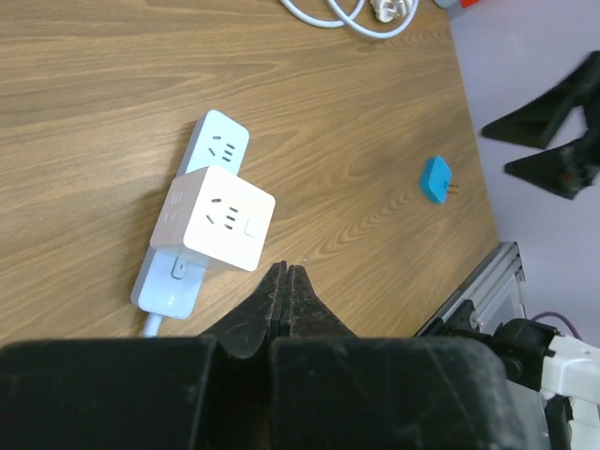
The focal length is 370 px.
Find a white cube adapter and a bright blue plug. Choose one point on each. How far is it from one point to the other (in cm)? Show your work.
White cube adapter: at (213, 224), depth ≈ 24.0 cm
Bright blue plug: at (436, 178), depth ≈ 55.6 cm
Gap in the image plane ≈ 27.2 cm
Depth gap = 55.6 - 24.0 = 31.6 cm
Total distance = √(gap in the image plane² + depth gap²) = √(27.2² + 31.6²) = 41.7 cm
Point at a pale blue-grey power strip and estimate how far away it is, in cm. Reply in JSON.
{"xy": [167, 285], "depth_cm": 27.8}
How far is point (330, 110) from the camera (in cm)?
43.9
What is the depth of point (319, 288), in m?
0.415
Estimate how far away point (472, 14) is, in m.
0.634
